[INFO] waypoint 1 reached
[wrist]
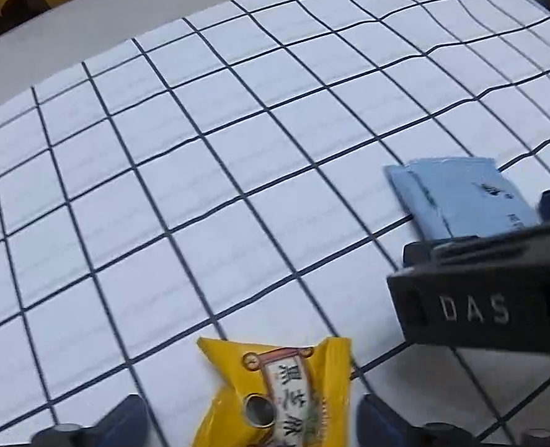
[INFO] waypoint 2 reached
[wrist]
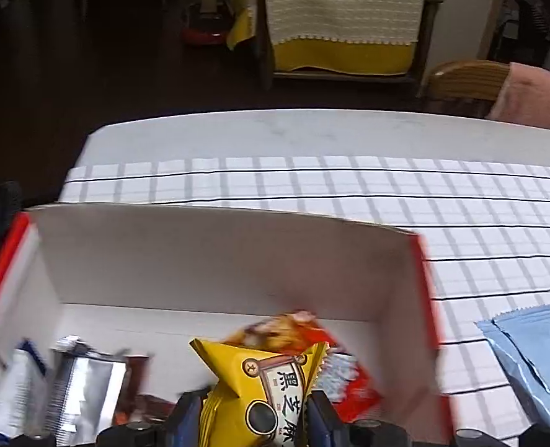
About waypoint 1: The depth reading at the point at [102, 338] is 17.4 centimeters.
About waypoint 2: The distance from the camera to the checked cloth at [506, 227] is 48.8 centimeters.
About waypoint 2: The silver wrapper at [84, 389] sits 23.8 centimeters from the camera.
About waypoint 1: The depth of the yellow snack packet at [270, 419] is 13.2 centimeters.
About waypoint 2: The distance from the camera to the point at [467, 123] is 65.1 centimeters.
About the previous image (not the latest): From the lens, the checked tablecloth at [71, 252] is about 19.8 centimeters away.
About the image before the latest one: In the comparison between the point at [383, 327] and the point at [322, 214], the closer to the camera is the point at [383, 327].
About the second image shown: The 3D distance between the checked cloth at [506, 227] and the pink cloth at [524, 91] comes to 47.4 centimeters.
